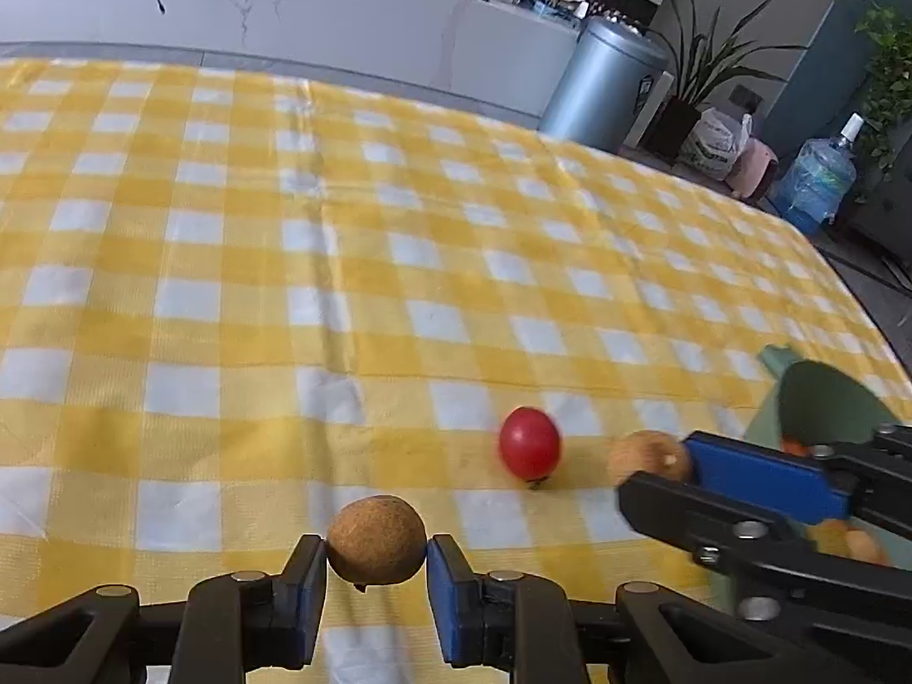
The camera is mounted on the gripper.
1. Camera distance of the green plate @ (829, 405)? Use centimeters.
28.4 centimeters
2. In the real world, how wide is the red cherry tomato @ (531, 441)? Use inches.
1.2 inches
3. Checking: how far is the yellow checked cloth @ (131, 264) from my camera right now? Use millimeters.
279 millimeters
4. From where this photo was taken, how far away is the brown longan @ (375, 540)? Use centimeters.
14.8 centimeters
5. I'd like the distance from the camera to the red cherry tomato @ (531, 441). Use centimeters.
25.5 centimeters
